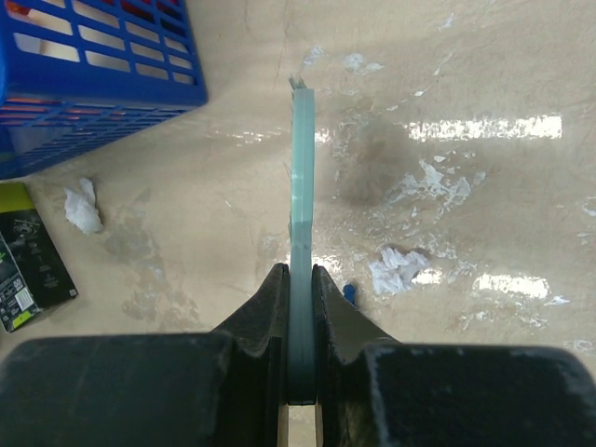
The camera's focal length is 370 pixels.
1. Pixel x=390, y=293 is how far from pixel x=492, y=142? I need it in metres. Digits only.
0.147
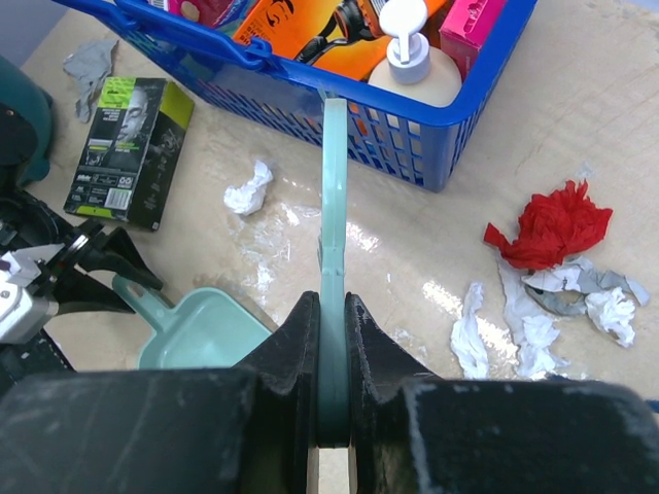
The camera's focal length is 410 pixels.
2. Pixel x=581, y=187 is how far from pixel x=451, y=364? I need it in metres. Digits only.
0.200
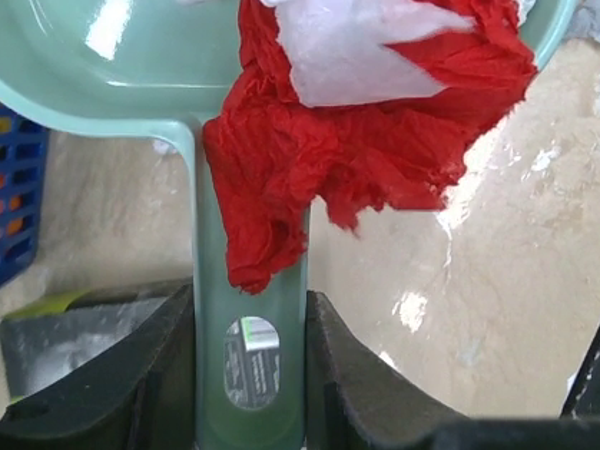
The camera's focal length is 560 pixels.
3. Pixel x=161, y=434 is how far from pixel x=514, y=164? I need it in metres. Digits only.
0.317
